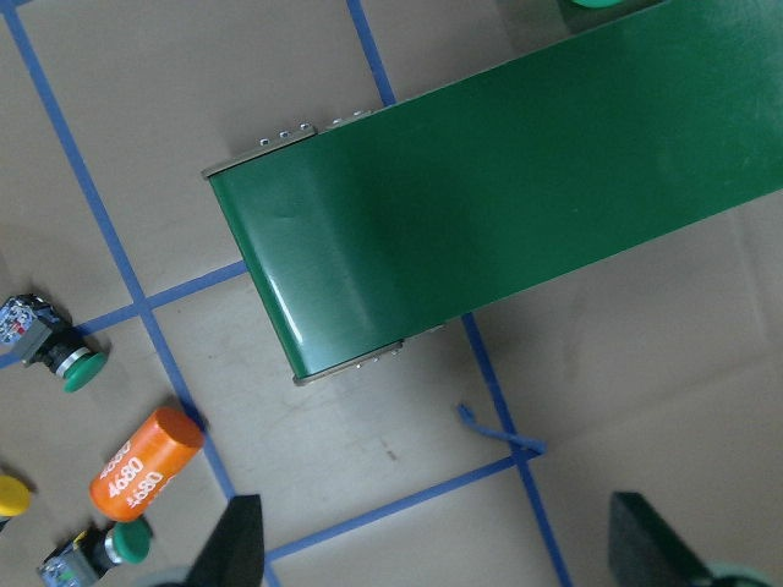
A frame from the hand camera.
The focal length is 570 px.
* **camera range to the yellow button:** 17.7 inches
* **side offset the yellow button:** 12.5 inches left
